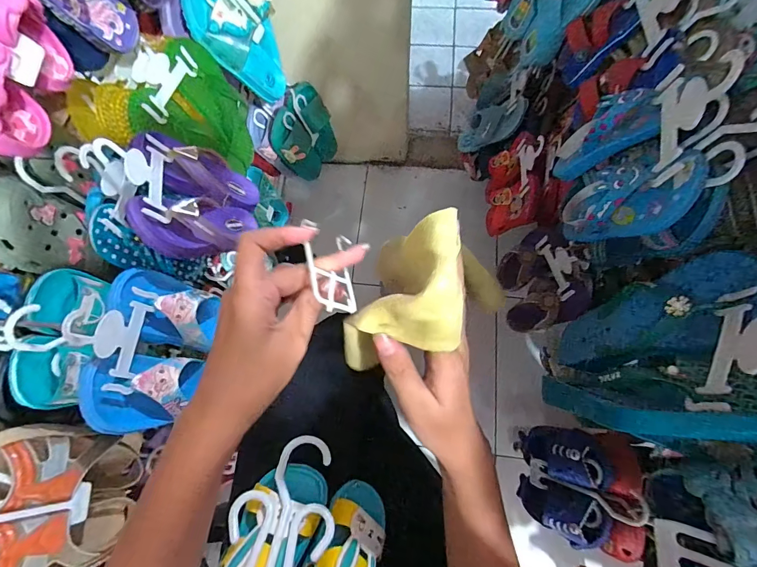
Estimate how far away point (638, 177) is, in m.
0.368
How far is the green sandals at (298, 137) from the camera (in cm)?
92.3
